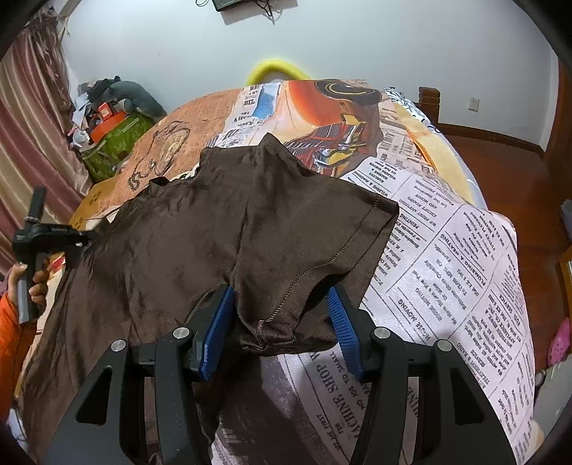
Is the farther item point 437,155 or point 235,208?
point 437,155

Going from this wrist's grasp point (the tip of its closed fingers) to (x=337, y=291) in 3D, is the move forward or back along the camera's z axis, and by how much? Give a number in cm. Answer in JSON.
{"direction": "back", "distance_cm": 2.6}

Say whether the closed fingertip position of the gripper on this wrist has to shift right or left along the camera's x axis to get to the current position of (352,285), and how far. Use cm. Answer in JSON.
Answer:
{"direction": "right", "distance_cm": 3.9}

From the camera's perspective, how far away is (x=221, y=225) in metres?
0.171

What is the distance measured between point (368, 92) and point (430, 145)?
0.195 m

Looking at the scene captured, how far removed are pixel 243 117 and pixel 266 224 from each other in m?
0.370

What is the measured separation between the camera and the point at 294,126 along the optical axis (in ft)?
1.204

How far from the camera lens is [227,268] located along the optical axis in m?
0.139

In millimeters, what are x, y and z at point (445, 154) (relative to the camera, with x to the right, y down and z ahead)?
(238, -119, 233)

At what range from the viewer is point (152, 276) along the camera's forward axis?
5.99 inches

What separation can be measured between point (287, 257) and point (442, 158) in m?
0.274

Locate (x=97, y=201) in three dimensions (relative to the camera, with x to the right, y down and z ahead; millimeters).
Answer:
(-665, -130, 599)

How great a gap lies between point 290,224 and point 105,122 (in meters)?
1.622

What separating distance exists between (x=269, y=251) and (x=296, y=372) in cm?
7.2

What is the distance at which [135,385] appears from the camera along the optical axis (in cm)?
5.3

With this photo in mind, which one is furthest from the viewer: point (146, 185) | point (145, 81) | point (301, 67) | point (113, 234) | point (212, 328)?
point (145, 81)

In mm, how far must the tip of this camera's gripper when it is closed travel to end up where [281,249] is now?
30

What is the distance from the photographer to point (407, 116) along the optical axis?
0.322 metres

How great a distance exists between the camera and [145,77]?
1.050 meters

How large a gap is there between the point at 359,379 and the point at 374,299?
0.179 feet

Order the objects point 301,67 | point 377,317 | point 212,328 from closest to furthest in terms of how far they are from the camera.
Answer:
point 212,328 < point 377,317 < point 301,67

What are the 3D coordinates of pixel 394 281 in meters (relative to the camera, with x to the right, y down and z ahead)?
(0.064, 0.024, 0.108)

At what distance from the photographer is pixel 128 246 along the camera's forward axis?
18.8 centimetres

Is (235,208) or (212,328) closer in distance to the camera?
(212,328)

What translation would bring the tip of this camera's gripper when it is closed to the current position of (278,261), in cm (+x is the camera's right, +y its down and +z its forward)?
(-0.2, -2.2, 0.0)

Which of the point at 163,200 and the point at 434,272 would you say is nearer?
the point at 434,272

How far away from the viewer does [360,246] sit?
124 mm
